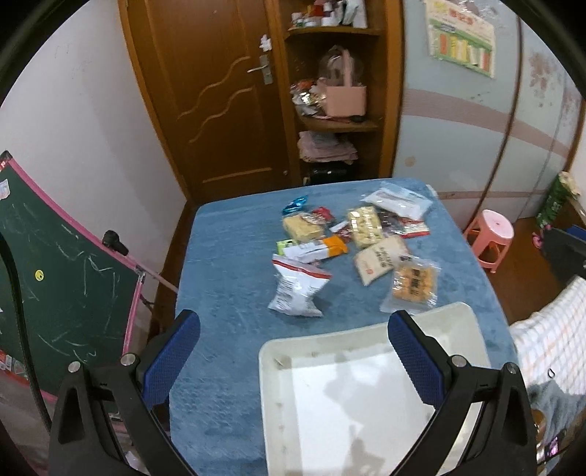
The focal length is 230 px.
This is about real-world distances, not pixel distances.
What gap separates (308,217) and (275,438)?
409 millimetres

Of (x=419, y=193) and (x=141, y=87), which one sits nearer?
(x=419, y=193)

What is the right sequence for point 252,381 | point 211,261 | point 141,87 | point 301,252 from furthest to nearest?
point 141,87
point 211,261
point 301,252
point 252,381

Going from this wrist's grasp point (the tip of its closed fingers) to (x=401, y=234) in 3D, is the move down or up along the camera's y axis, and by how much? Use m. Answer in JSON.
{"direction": "up", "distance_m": 0.065}

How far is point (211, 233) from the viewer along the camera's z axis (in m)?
0.52

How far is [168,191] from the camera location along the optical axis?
1.36m

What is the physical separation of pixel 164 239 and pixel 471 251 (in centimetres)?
152.7

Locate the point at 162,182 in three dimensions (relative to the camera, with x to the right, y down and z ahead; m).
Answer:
(-0.855, -0.435, 1.279)

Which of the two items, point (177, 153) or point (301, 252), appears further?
point (177, 153)

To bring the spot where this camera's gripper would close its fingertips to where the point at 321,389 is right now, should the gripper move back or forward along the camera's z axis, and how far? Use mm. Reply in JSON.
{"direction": "forward", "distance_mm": 158}

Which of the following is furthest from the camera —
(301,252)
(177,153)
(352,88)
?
(177,153)

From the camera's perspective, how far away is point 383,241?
41.4 centimetres

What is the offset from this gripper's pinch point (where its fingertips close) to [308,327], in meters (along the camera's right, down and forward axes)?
(0.030, 0.097, 0.227)

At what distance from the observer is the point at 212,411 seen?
0.28 metres

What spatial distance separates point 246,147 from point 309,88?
1.971 feet

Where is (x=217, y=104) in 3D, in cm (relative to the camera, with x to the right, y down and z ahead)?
(-44.6, -87.3, 111.8)

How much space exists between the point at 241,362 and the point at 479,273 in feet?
1.68

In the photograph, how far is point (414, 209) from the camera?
1.424 feet

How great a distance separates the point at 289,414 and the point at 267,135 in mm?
1452

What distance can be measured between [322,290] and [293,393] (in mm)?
187

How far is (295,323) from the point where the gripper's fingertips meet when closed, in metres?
0.25

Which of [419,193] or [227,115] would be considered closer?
[419,193]

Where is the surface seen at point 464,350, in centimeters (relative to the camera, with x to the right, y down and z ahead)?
(27.4, 16.2, 24.8)

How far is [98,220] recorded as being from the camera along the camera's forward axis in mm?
716

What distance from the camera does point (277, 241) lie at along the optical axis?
0.48 meters

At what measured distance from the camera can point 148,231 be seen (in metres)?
1.12

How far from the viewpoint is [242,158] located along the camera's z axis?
144.4 cm
